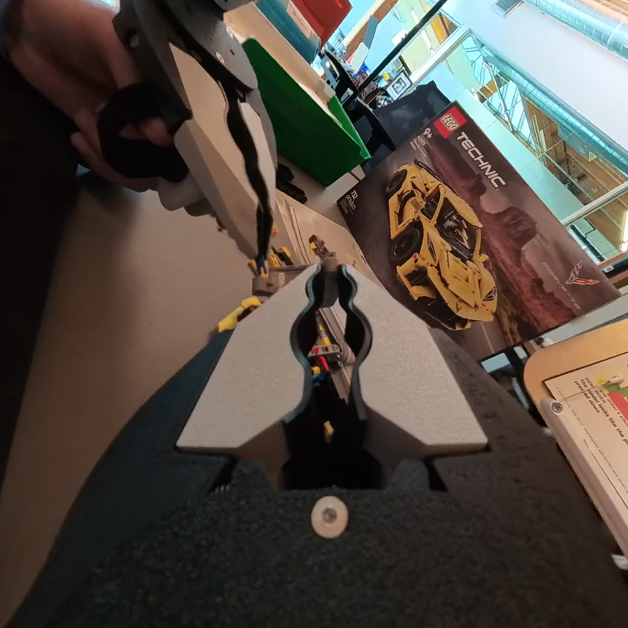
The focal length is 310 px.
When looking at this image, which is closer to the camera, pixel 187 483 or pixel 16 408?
pixel 187 483

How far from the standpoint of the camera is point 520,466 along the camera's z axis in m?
0.059

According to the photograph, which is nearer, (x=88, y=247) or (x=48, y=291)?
(x=48, y=291)

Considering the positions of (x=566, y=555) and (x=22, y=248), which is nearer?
(x=566, y=555)

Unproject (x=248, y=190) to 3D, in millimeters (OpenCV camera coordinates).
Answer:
(-30, -59, 148)

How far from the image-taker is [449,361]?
8.2cm

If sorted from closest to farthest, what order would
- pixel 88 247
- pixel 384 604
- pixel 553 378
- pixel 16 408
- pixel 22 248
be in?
pixel 384 604 → pixel 16 408 → pixel 22 248 → pixel 88 247 → pixel 553 378

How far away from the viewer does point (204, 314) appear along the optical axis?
0.236m

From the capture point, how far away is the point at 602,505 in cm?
33.2

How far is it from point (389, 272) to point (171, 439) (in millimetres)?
496

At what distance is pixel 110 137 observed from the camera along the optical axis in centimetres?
16.4

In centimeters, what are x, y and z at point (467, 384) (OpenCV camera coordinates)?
(3.9, 1.7, 7.6)

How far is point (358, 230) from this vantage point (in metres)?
0.571

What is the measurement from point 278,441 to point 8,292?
0.147m

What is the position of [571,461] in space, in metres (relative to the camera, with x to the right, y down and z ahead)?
(0.315, 0.178, 0.364)

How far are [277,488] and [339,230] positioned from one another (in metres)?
0.427

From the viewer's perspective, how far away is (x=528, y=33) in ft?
12.704

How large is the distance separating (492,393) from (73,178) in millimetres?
251

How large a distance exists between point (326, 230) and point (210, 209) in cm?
32.9

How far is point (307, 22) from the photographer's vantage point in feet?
3.299

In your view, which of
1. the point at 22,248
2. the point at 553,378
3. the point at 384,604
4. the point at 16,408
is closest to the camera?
the point at 384,604

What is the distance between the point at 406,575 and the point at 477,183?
526mm

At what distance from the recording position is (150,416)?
73 mm
